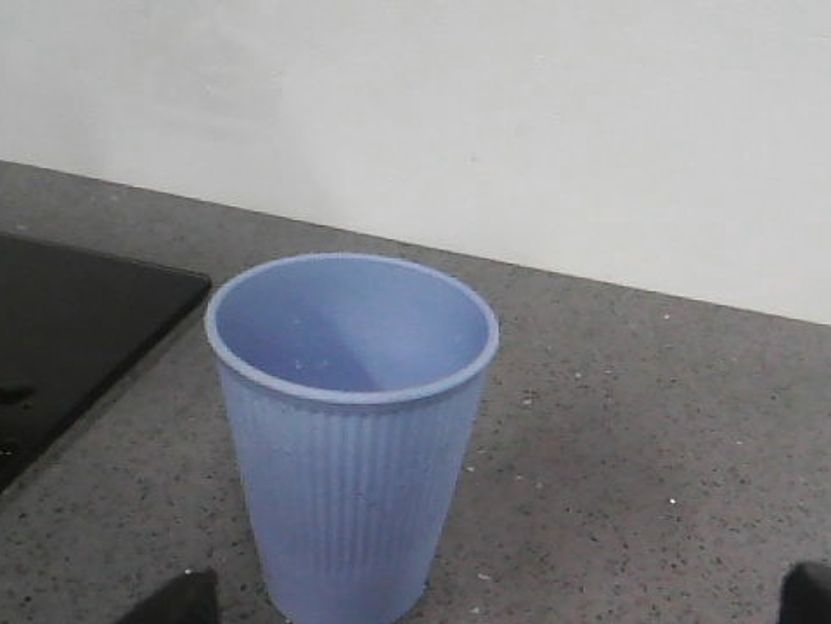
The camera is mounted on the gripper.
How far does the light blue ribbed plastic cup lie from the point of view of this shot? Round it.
0.28 metres.

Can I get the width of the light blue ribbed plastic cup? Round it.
0.07 metres.

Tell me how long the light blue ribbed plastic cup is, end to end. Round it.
0.12 metres.

